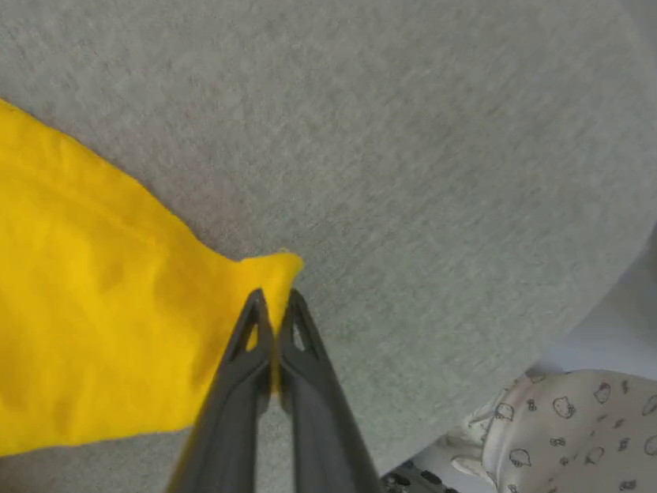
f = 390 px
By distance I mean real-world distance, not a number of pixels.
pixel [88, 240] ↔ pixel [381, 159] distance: 0.110m
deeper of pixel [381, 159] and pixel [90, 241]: Pixel [381, 159]
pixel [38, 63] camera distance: 0.129m
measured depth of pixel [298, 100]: 0.149m
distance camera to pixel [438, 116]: 0.156m
